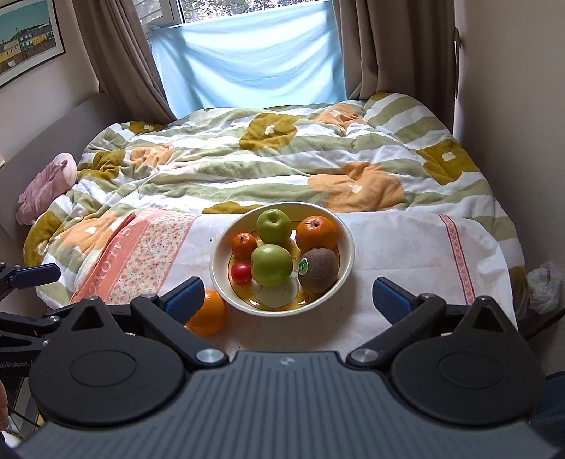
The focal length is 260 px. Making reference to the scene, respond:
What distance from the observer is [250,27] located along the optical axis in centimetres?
120.1

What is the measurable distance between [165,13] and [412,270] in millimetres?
1805

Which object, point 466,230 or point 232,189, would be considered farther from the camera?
point 232,189

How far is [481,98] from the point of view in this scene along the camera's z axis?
0.83 metres

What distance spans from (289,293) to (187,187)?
0.71 metres

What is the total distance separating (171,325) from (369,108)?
4.067ft

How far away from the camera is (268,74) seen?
138.7 centimetres

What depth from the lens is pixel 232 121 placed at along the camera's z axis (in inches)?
45.91

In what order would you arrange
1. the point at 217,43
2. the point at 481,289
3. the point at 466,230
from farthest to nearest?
the point at 217,43, the point at 466,230, the point at 481,289

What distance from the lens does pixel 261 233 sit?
37.2cm

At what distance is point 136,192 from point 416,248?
3.368 feet

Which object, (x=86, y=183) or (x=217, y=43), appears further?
(x=217, y=43)

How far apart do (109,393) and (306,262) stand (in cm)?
28.8

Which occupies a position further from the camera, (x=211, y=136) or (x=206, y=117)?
(x=206, y=117)

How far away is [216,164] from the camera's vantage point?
929 millimetres

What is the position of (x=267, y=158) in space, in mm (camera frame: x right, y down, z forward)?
(-65, -213, 939)

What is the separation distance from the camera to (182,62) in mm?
1366

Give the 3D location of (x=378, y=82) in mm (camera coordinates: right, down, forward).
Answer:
(432, -627, 1061)

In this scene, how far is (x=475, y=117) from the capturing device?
923 millimetres

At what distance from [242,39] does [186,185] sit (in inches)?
38.35

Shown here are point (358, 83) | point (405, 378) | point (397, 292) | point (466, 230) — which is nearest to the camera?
point (405, 378)

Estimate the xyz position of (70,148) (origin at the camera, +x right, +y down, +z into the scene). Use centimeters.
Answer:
(-116.8, -36.9, 103.5)

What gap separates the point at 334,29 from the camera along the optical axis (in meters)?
1.15
